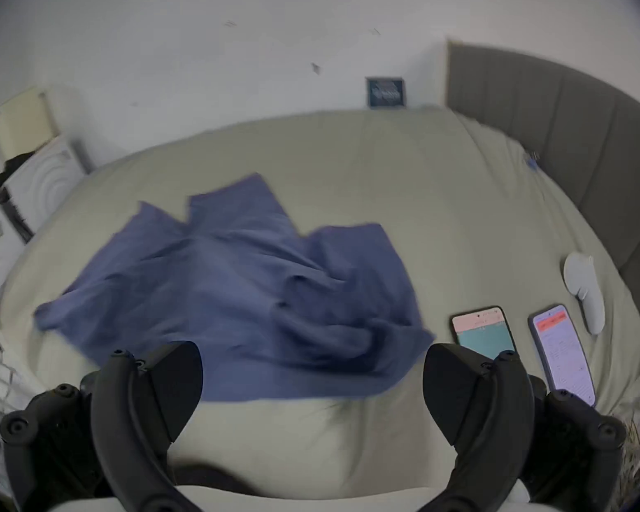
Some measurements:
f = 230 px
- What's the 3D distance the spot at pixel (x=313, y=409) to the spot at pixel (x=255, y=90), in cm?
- 113.8 cm
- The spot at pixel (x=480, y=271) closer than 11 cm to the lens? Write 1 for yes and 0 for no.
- 0
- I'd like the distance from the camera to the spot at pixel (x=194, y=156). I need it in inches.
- 26.0 in
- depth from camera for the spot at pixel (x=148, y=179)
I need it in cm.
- 59.6 cm
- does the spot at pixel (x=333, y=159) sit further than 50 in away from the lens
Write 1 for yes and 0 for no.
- 0
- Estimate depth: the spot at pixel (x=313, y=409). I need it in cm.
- 19.9 cm
